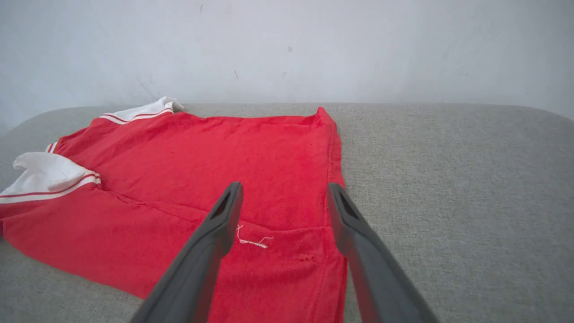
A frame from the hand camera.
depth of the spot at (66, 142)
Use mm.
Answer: 332
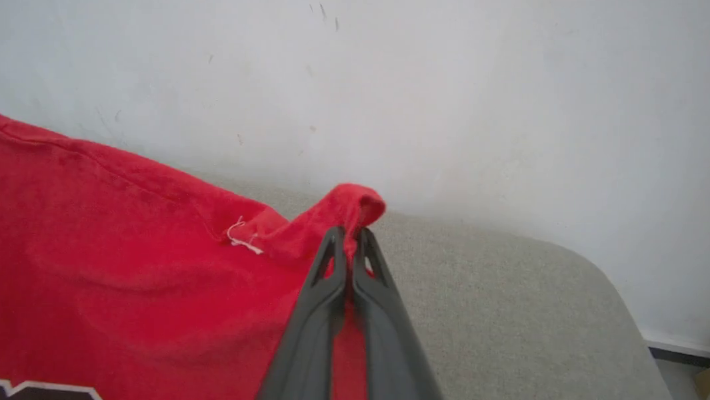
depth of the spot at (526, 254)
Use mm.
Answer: 420
